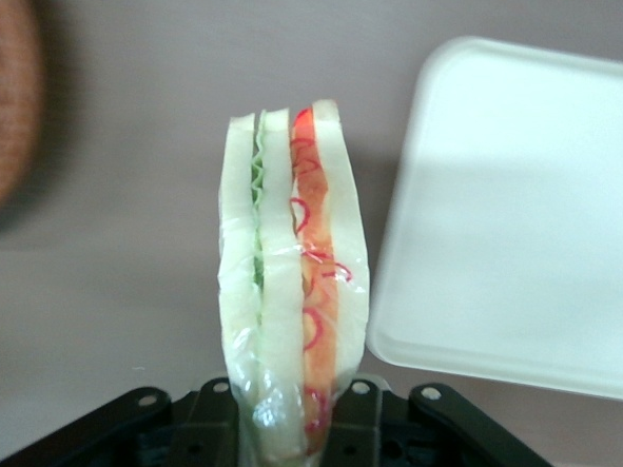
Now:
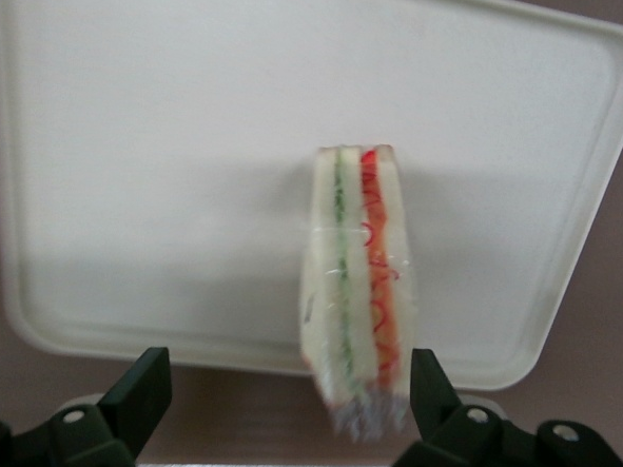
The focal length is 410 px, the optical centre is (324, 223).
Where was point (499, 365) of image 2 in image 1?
out of view
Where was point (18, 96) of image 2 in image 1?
[410, 172]
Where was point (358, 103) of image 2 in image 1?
out of view
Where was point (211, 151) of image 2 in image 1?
[542, 213]
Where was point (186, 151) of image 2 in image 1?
[523, 212]
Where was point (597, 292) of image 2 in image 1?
out of view
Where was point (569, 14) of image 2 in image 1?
out of view
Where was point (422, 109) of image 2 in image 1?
out of view
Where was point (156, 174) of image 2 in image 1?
[495, 229]
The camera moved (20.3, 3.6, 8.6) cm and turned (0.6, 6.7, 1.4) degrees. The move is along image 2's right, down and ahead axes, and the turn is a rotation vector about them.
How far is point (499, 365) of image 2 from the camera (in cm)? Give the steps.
Same point in image 1: out of view, so can't triangulate
Estimated depth ≈ 32.3 cm
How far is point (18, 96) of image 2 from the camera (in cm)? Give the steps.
Same point in image 1: (410, 172)
Lens distortion: small
With the camera's turn undone = (410, 172) rotated by (-0.6, -6.7, -1.4) degrees = (360, 176)
Parallax in x = 360 − 18 = 342 px
Pixels from centre = 360 − 324 = 36 px
Depth = (focal length × move right − pixels from centre × move ahead) / parallax = (410 × 20.3 − 36 × 8.6) / 342 = (8323 − 309.6) / 342 = 8013.4 / 342 = 23.4 cm
